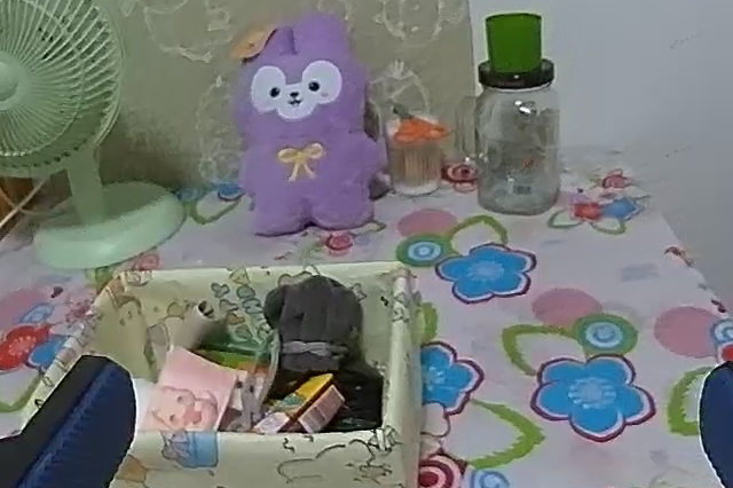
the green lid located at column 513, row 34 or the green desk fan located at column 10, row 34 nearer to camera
The green desk fan.
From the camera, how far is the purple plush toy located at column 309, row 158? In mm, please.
659 mm.
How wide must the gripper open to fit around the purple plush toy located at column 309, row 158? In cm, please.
12.7 cm.
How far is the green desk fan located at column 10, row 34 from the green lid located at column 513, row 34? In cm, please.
43.7 cm.
